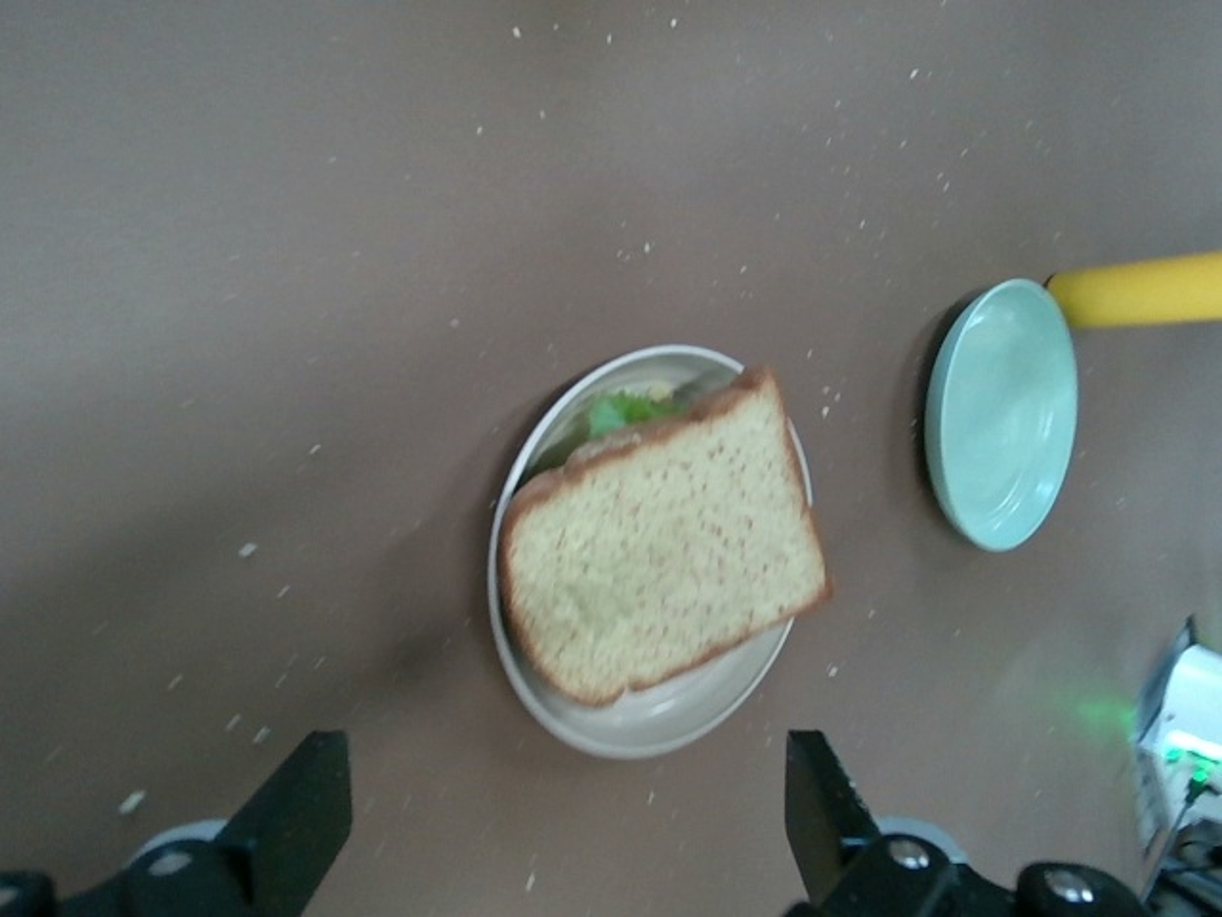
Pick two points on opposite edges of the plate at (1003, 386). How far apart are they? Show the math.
Physical size ≈ 19.3 cm
Edge pixels: (1001, 285), (1001, 549)
Size in the image = 549 - 285 = 264 px
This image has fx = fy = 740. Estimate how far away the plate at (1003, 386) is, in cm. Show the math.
Distance = focal length * physical size / size in the image = 740 * 19.3 / 264 = 54.1 cm
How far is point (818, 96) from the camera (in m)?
0.427
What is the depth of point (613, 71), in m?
0.344
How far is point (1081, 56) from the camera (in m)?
0.609
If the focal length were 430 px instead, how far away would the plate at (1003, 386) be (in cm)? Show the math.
Distance = focal length * physical size / size in the image = 430 * 19.3 / 264 = 31.4 cm
